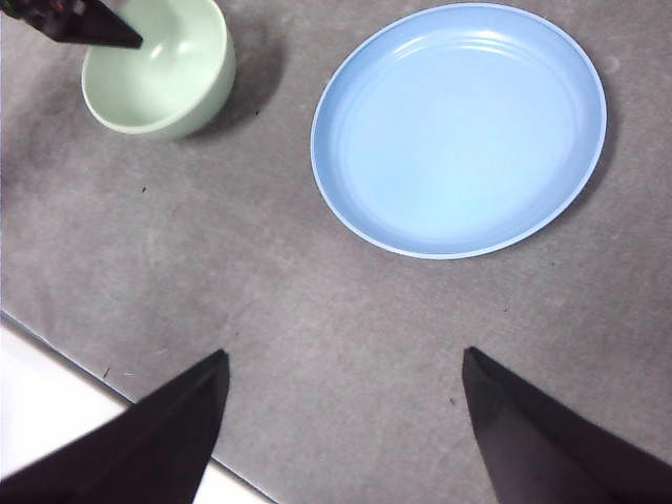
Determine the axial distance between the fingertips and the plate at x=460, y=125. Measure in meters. 0.261m
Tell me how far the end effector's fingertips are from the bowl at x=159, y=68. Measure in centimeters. 41.6cm
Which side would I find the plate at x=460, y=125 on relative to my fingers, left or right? right
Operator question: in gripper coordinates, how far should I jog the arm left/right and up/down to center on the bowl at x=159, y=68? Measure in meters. 0.173m left, 0.070m up
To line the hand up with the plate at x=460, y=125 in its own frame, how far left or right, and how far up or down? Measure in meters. 0.087m right, 0.031m up
